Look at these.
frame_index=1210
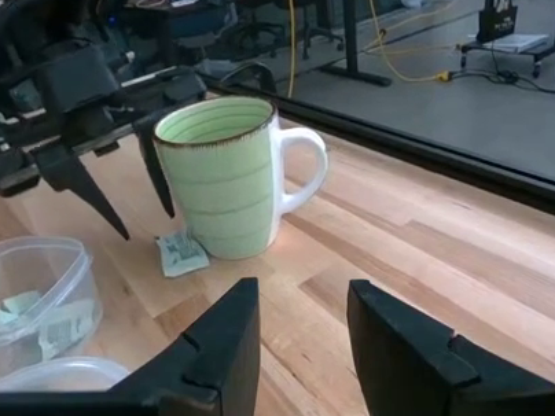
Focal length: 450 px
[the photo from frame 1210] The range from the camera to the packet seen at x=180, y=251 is 0.35 metres.
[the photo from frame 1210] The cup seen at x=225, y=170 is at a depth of 0.29 metres.
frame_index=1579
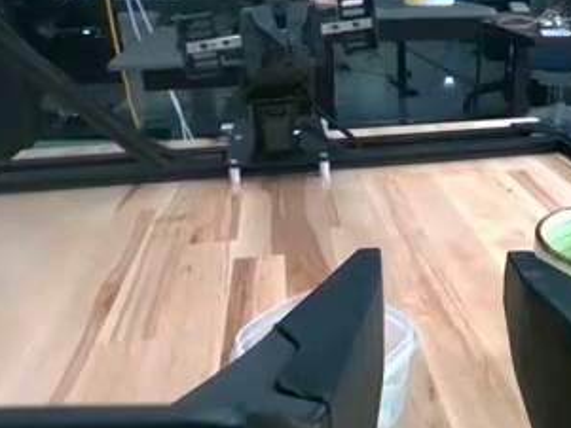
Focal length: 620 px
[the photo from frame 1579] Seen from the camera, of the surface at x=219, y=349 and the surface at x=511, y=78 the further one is the surface at x=511, y=78.
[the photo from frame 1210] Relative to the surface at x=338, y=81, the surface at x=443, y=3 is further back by 1.36 metres.
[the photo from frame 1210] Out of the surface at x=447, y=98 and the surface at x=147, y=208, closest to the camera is the surface at x=147, y=208.
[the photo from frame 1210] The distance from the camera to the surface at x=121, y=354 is 0.27 metres.
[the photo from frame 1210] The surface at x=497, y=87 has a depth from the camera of 3.12 metres.
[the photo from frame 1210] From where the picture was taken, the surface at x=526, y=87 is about 3.04 metres away.
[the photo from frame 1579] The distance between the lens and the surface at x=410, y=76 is 3.85 metres.
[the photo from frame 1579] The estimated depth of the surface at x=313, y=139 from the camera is 0.78 metres.
